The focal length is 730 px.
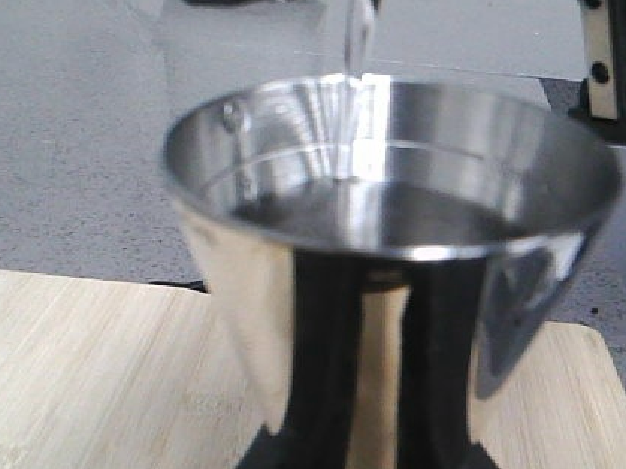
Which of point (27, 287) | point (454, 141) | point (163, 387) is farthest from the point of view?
point (27, 287)

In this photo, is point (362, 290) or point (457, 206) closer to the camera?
point (362, 290)

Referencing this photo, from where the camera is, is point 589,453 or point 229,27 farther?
point 229,27

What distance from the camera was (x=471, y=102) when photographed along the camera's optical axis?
0.095 m

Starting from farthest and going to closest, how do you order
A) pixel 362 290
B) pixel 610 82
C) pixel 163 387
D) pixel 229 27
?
1. pixel 229 27
2. pixel 163 387
3. pixel 610 82
4. pixel 362 290

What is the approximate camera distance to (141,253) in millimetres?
379

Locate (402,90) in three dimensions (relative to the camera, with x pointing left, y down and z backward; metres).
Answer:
(-0.012, -0.019, -0.097)

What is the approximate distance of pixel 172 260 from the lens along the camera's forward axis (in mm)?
375

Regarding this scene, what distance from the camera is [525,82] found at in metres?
0.692

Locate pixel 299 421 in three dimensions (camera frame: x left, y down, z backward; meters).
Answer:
(0.001, 0.020, -0.077)

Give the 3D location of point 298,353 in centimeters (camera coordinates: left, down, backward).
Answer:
(0.1, 1.1, -6.9)

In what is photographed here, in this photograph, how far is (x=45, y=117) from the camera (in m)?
0.537

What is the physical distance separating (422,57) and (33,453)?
1.977 feet

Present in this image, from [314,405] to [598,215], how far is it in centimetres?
3.4

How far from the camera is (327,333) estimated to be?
66 millimetres

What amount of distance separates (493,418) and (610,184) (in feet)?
0.626

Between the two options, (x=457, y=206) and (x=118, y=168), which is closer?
(x=457, y=206)

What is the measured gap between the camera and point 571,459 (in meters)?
0.239

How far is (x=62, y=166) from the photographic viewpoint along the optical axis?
0.466 m

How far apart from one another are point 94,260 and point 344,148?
0.967 feet

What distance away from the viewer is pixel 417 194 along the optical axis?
3.88 inches

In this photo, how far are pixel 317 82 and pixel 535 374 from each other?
211 mm

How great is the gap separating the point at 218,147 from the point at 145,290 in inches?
9.13
